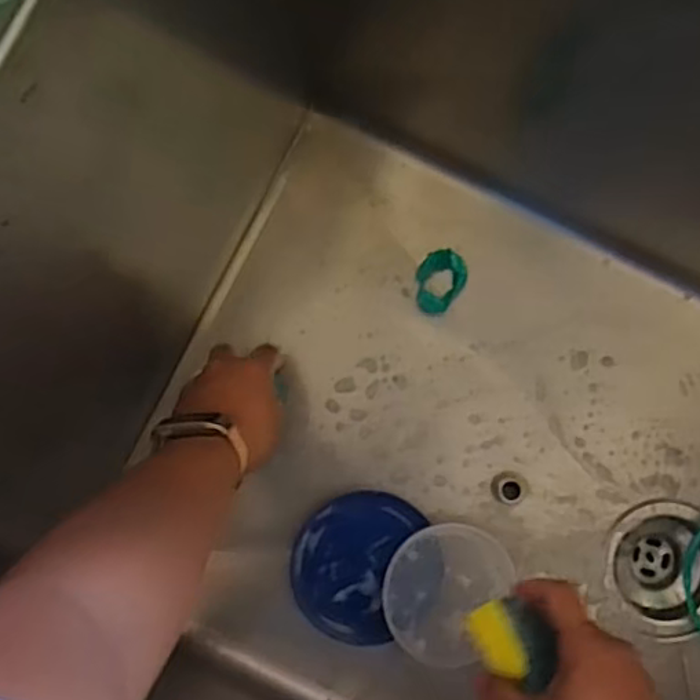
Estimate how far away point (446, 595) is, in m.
0.62
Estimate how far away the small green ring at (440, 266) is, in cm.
65.3
